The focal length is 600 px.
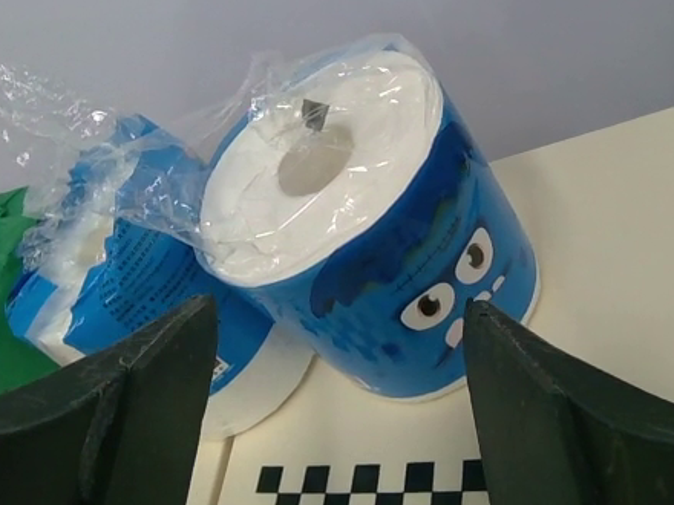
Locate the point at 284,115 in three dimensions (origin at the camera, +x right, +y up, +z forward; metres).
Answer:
(-0.020, 0.052, 0.229)

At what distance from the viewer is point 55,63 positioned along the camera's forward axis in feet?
1.55

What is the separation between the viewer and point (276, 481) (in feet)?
0.89

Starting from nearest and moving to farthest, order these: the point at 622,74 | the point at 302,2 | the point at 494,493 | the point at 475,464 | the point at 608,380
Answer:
1. the point at 608,380
2. the point at 494,493
3. the point at 475,464
4. the point at 302,2
5. the point at 622,74

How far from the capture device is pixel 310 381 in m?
0.30

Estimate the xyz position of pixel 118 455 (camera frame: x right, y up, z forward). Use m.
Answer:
(-0.032, -0.029, 0.088)

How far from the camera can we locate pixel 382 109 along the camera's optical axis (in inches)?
8.08

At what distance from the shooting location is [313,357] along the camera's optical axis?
1.002 feet

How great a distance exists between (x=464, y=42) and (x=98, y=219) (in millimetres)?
332

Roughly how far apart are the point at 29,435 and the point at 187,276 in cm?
18.0

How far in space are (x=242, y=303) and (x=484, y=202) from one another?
113 millimetres

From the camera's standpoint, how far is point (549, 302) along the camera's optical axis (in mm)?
259

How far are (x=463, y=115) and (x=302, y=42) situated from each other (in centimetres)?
15.2

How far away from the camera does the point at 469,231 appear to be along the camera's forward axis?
210mm

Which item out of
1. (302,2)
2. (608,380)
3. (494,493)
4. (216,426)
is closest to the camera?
(608,380)

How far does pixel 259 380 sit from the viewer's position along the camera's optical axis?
0.28 m

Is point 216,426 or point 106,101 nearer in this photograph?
point 216,426

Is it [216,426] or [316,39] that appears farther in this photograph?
[316,39]

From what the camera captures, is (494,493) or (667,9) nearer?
(494,493)

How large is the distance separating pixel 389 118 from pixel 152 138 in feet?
0.31

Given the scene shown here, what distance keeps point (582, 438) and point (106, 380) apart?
6.6cm

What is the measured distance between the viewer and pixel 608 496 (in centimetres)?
6.7

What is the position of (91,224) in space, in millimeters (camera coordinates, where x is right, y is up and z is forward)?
(-106, 12, 259)
